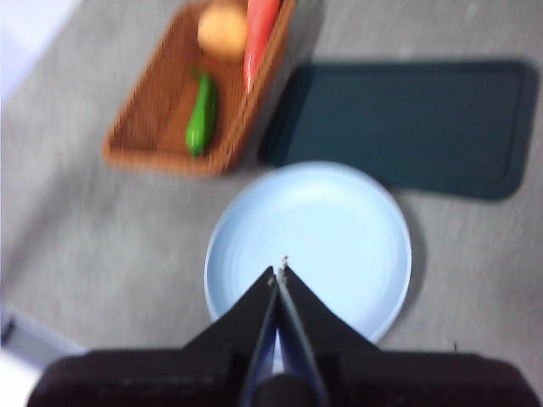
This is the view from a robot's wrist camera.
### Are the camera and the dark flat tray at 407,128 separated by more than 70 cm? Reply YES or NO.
NO.

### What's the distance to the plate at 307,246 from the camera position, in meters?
~0.383 m.

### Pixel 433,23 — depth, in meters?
~0.450 m.

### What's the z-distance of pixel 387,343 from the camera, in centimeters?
~32.0 cm.

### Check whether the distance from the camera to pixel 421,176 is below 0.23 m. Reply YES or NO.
NO.

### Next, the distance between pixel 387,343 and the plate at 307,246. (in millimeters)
~115 mm.

